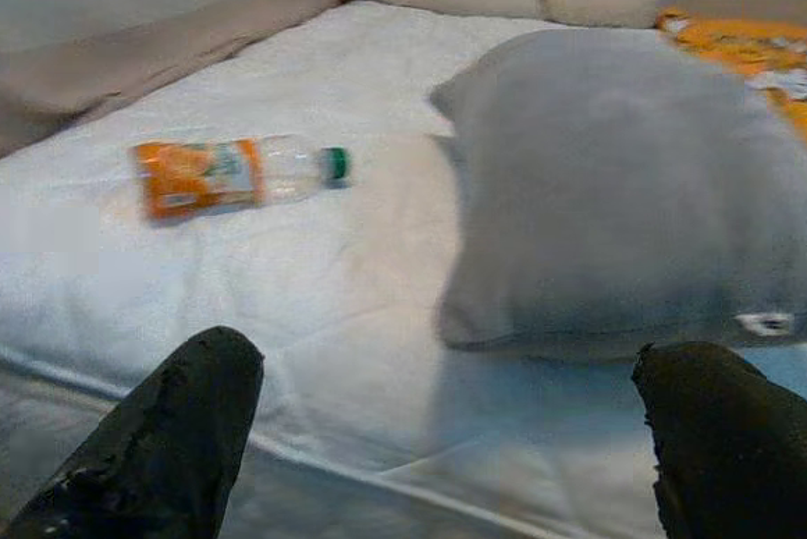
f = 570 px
**Question:** Find the distance between the bottle and the camera. A rough figure will do.
**Answer:** approx. 46 cm

**Question:** Find the distance between the pillow and the camera. A rough figure will do.
**Answer:** approx. 28 cm

**Question:** What's the span of the bottle along its longest direction? A rough figure will do.
**Answer:** approx. 18 cm

